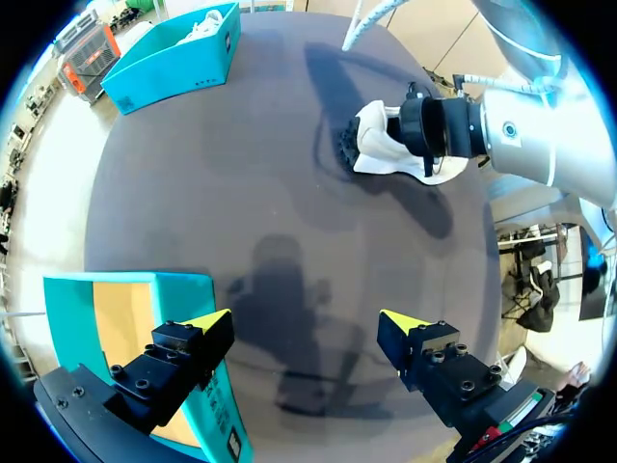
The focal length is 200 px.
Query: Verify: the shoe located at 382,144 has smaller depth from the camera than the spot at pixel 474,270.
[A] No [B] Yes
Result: B
